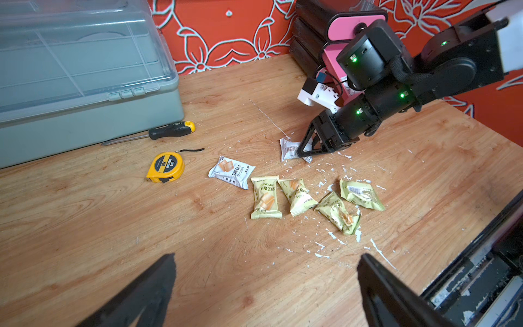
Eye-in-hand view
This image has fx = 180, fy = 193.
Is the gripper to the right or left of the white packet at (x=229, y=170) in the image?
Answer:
Right.
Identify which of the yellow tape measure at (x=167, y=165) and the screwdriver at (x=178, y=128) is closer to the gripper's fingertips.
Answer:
The yellow tape measure.
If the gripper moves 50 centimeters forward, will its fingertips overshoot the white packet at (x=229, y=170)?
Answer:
Yes.
